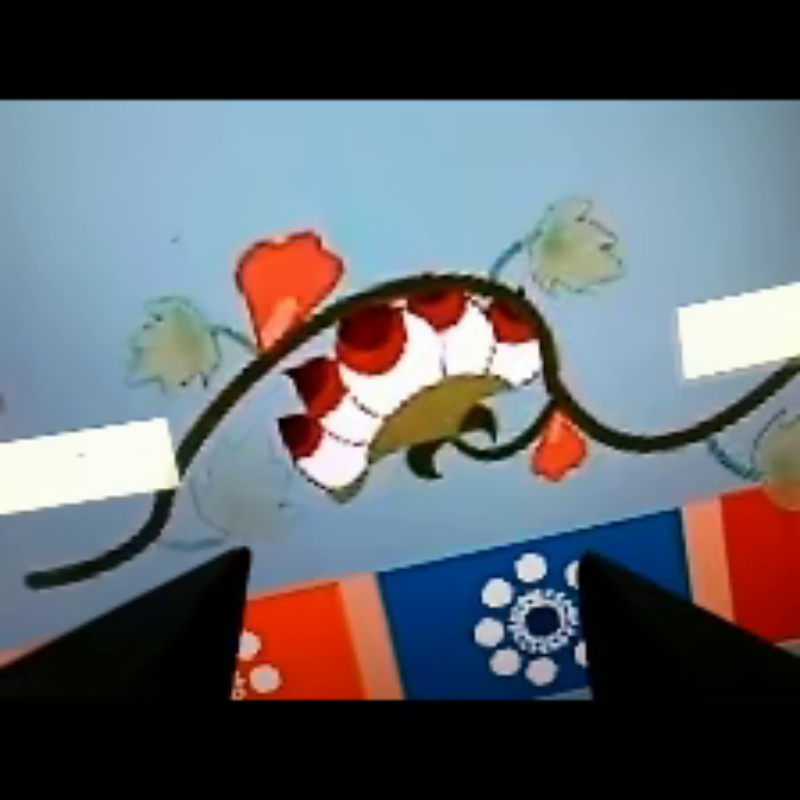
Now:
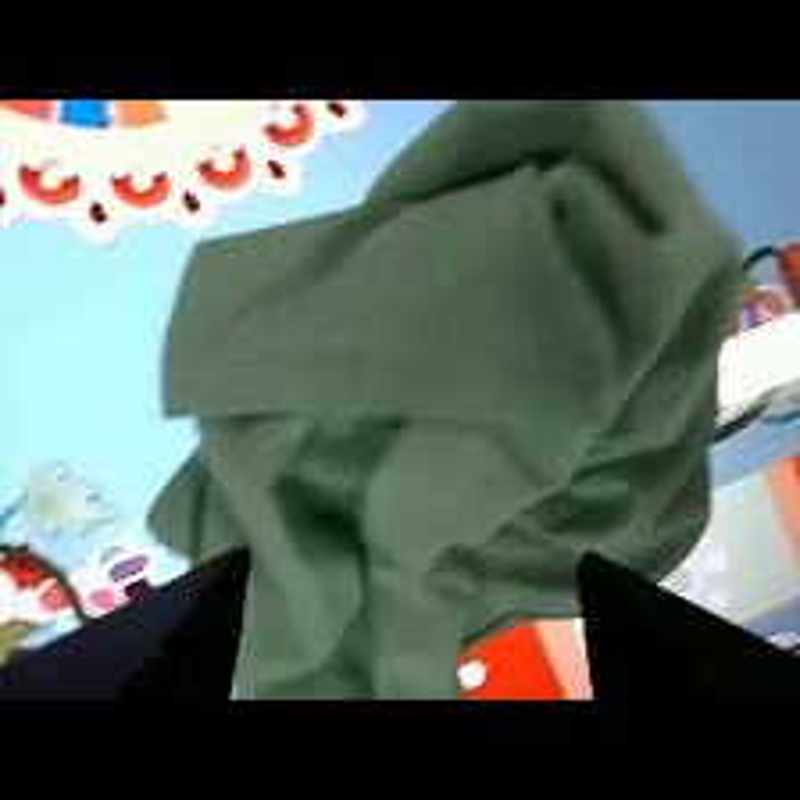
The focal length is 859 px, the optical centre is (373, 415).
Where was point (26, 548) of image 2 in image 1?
[523, 292]
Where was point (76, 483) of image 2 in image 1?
[593, 227]
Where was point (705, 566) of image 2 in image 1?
out of view
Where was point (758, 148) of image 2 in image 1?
out of view
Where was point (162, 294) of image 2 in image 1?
out of view
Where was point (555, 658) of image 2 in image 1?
out of view
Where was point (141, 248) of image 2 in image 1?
out of view
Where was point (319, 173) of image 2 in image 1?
out of view
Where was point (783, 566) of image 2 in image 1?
out of view
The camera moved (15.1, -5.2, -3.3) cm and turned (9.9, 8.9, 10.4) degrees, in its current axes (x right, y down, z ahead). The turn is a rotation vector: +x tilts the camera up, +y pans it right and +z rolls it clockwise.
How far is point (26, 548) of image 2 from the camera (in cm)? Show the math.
Same point in image 1: (523, 292)
Lens distortion: small
With the camera's turn undone = (523, 292) rotated by (-9.9, -8.9, -10.4) degrees = (377, 429)
Shift in x = 377 - 26 = 351 px
Pixels from centre = 377 - 373 = 4 px
Depth = (focal length * move right - pixels from centre * move ahead) / shift = (859 * 15.1 - 4 * (-3.3)) / 351 = (12970.9 - (-13.2)) / 351 = 12984.1 / 351 = 37.0 cm
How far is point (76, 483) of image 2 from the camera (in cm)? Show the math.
Same point in image 1: (593, 227)
Lens distortion: small
With the camera's turn undone = (593, 227) rotated by (-9.9, -8.9, -10.4) degrees = (430, 358)
Shift in x = 430 - 76 = 354 px
Pixels from centre = 430 - 373 = 57 px
Depth = (focal length * move right - pixels from centre * move ahead) / shift = (859 * 15.1 - 57 * (-3.3)) / 354 = (12970.9 - (-188.1)) / 354 = 13159 / 354 = 37.2 cm
